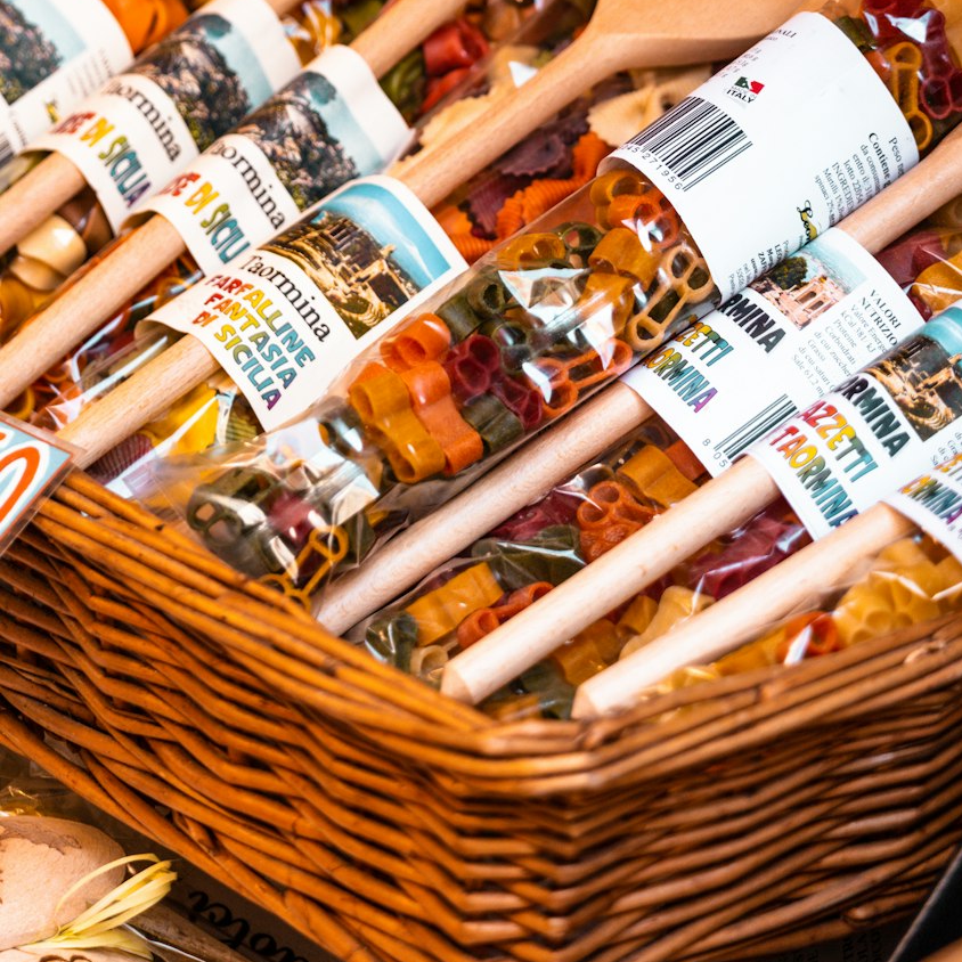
The estimated depth of the wooden spoon handle seen at (610, 583) from the camera is 66.2 cm.
The estimated depth of the wooden spoon seen at (195, 358) from the camera is 72.0 cm.
The estimated depth of pixel (13, 236) from the camera is 78.6 cm.
